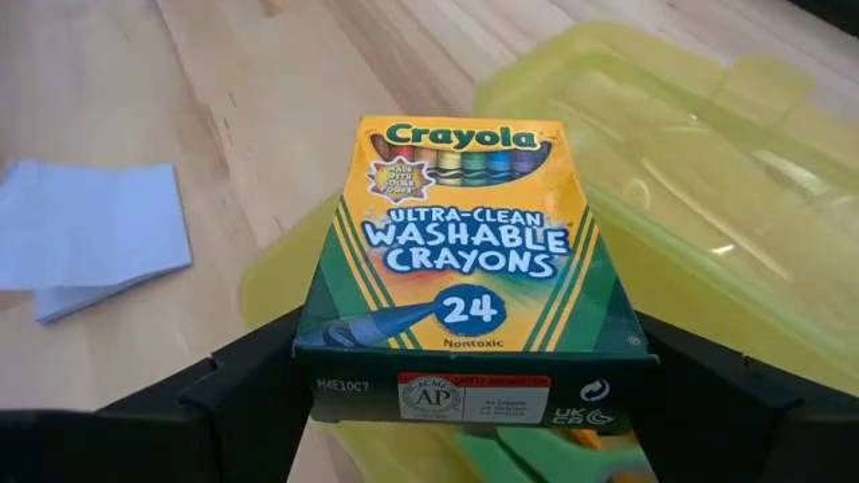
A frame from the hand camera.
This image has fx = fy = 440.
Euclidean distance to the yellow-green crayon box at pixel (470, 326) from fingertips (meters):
0.03
